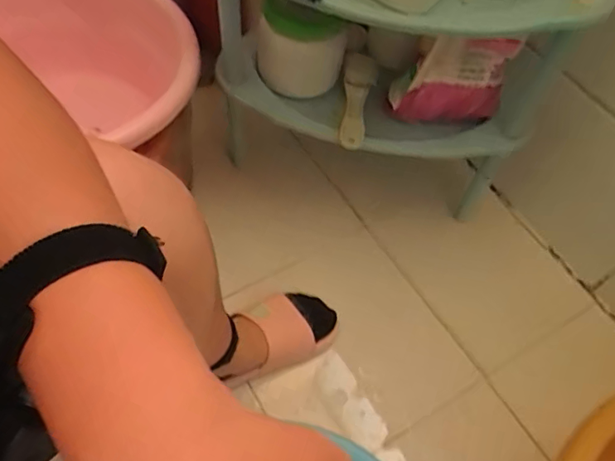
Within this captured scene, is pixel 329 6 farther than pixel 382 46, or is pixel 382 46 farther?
pixel 382 46

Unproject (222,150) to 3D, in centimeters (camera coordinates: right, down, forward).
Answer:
(-15.1, -14.2, 89.8)

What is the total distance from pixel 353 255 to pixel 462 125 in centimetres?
26.7

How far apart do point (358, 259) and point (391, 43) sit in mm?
336

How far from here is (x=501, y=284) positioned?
2.523 ft

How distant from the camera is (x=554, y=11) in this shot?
24.77 inches

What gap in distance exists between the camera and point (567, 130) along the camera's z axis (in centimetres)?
73.9

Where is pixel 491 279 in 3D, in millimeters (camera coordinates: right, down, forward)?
(280, 74, 779)

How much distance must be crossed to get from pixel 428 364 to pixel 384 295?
121mm

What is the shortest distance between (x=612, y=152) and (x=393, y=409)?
0.486 metres

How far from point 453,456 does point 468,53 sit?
0.519 meters

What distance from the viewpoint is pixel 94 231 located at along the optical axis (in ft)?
0.683

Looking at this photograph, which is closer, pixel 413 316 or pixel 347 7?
pixel 347 7

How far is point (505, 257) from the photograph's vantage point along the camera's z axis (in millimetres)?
792

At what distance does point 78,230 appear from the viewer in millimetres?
204

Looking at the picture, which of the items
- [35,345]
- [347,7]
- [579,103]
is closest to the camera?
[35,345]

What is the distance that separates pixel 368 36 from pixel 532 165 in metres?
0.334

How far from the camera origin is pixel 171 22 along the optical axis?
2.331 ft

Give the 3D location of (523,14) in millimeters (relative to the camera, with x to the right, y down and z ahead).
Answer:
(258, -258, 623)

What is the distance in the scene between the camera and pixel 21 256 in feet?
0.629

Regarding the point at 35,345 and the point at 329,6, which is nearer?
the point at 35,345

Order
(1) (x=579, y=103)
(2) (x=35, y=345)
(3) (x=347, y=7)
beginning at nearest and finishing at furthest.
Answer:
(2) (x=35, y=345) < (3) (x=347, y=7) < (1) (x=579, y=103)

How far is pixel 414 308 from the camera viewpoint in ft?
2.593
